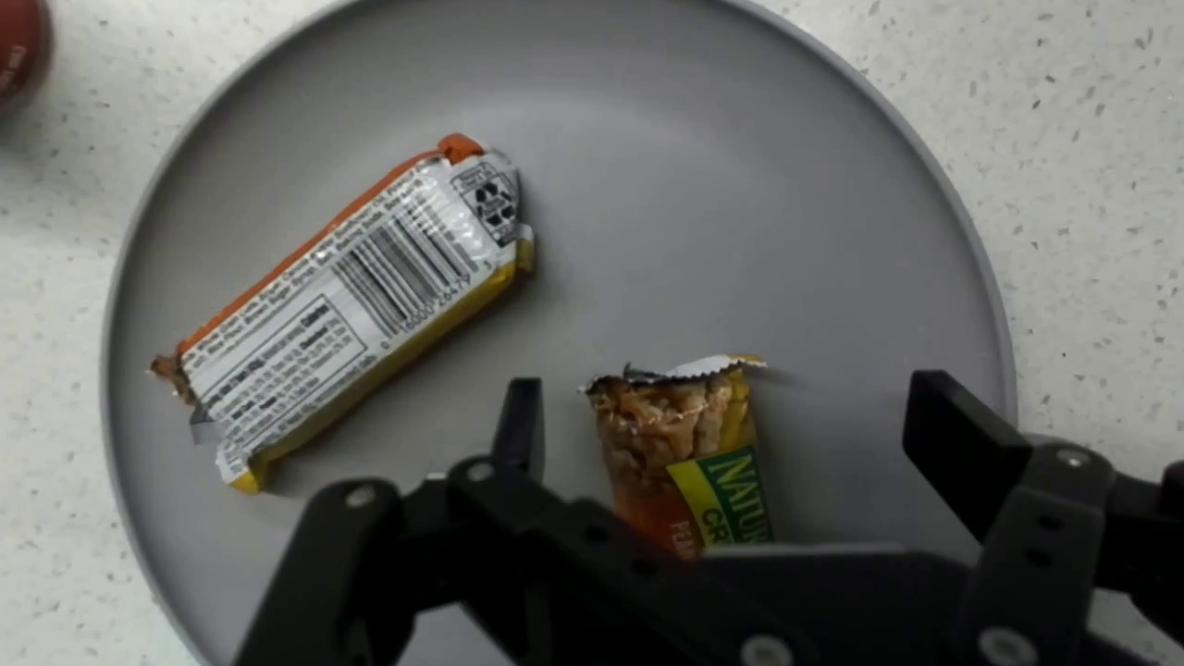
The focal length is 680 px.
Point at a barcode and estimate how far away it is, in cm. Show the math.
Position in the image: (409, 266)
Endpoints: (362, 305), (449, 230)
Apparent size = √((449 - 362)² + (305 - 230)²) = 115 px
Actual size ≈ 3.1 cm
Depth = focal length · actual size / apparent size = 680 · 3.1 / 115 = 18.3 cm
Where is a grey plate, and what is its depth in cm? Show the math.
Position in the image: (746, 214)
Endpoints: (105, 359), (973, 232)
Apparent size = √((973 - 105)² + (359 - 232)²) = 877 px
Actual size ≈ 25.4 cm
Depth = focal length · actual size / apparent size = 680 · 25.4 / 877 = 19.7 cm
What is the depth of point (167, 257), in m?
0.204
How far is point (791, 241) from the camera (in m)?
0.195
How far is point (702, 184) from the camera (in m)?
0.195
